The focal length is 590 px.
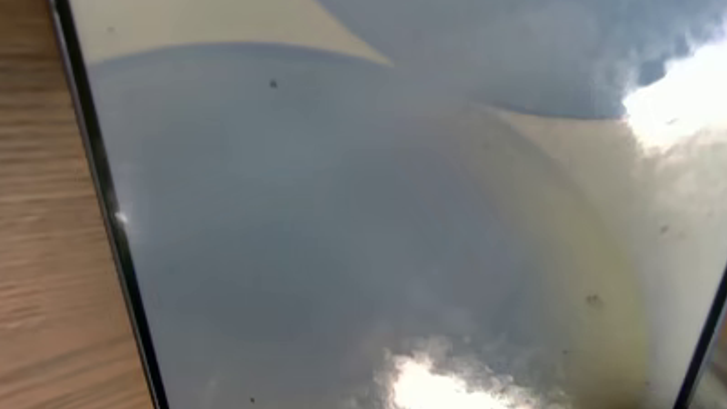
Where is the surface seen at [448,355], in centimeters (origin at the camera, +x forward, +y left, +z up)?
(7.7, -1.1, -2.0)

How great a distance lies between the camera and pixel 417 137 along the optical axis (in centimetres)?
6.7

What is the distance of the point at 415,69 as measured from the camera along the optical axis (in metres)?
0.064

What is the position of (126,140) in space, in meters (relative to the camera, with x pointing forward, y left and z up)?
(0.068, 0.026, 0.007)

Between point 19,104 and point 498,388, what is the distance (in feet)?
0.446

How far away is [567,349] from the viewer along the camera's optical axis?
77 mm

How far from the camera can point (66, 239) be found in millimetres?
179

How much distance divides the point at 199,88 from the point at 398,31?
0.073ft

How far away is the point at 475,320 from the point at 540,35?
36 millimetres

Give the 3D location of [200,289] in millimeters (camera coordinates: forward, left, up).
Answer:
(75, 20, -11)

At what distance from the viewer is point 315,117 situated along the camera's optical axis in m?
0.067

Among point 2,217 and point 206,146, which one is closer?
point 206,146

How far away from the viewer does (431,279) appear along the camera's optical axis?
7.3cm

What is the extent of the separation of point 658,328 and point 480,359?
24 mm

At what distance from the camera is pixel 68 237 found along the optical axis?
0.179m

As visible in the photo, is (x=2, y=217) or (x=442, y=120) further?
(x=2, y=217)

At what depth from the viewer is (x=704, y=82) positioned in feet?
0.210

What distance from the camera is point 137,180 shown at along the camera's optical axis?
6.9cm

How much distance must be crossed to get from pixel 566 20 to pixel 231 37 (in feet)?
0.114

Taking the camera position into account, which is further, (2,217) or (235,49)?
(2,217)
